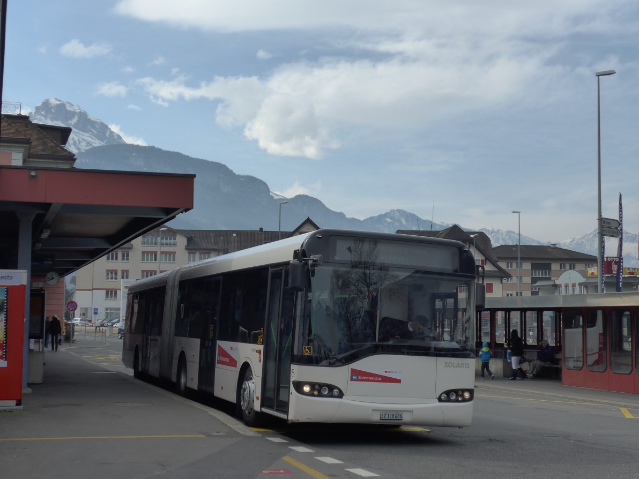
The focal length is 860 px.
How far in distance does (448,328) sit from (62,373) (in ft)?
52.5

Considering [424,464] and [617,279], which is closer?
[424,464]

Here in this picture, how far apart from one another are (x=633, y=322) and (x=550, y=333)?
23.9ft

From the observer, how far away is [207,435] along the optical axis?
37.4ft

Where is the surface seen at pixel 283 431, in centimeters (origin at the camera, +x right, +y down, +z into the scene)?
(-51, 277, 1237)

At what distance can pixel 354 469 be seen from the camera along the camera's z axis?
29.9ft

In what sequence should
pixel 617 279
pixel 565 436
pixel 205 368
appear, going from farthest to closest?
pixel 617 279 > pixel 205 368 > pixel 565 436

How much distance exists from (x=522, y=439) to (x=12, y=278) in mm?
8297

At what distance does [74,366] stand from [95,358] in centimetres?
896

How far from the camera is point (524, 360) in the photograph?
29.9 m

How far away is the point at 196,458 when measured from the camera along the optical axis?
31.2 ft

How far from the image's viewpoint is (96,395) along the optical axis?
1711 cm

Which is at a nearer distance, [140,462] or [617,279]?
[140,462]

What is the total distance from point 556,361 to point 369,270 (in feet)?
66.6

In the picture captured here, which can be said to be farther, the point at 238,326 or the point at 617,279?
the point at 617,279

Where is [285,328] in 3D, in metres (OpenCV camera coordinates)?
(-0.45, 1.19, 11.42)

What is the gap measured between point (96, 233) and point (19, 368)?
10.1 metres

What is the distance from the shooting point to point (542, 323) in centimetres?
2971

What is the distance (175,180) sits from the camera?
15.9 metres

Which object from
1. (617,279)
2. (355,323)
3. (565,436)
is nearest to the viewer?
(355,323)

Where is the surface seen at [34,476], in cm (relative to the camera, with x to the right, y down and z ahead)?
(-279, 232, 838)

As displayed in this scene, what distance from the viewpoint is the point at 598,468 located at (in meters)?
9.78

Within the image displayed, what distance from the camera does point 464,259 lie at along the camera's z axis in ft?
39.2
